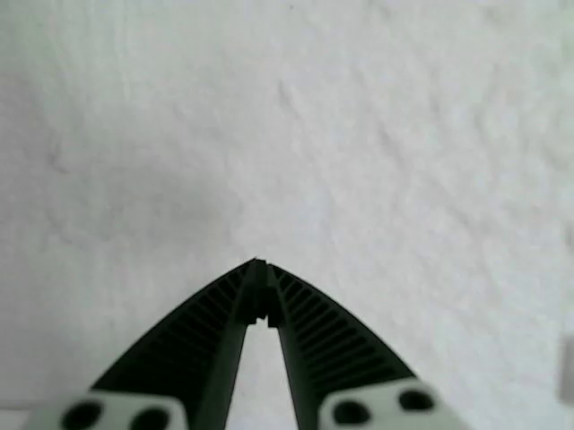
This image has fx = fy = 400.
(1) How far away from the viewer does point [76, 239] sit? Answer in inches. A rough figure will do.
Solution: 6 inches
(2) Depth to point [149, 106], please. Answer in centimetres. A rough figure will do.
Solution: 15 centimetres
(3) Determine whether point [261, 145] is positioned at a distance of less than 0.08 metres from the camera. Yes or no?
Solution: No
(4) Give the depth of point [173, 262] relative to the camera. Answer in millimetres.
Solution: 161 millimetres
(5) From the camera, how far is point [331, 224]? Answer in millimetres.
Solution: 154 millimetres
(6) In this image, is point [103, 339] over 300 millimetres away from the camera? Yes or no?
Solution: No
